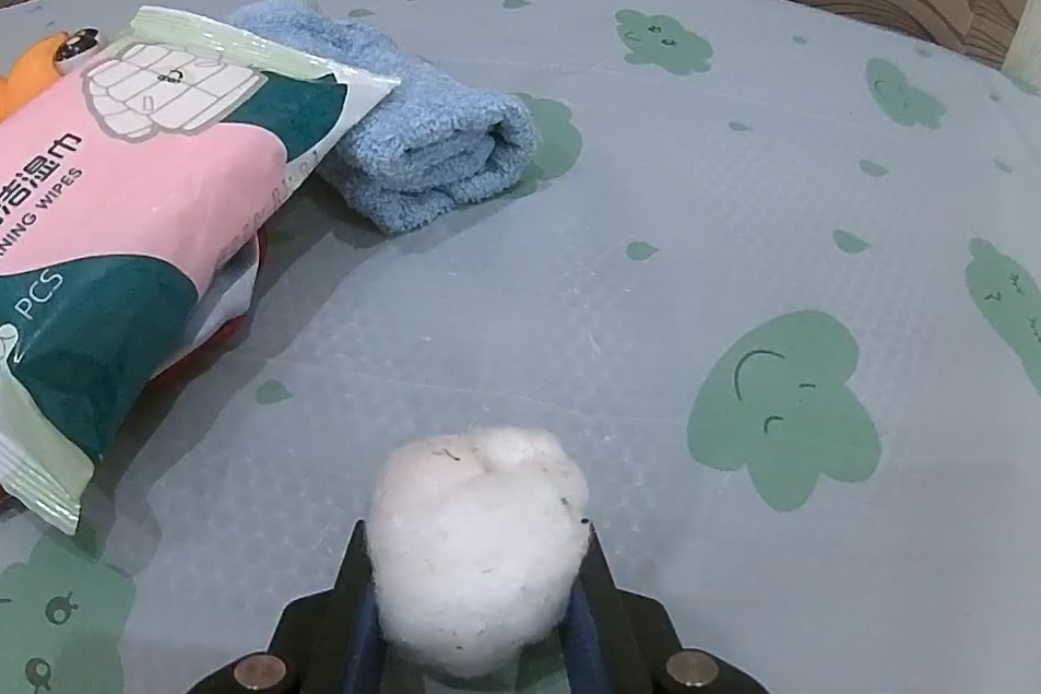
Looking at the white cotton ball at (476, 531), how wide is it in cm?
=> Around 3.4 cm.
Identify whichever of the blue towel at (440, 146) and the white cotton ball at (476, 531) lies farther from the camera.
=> The blue towel.
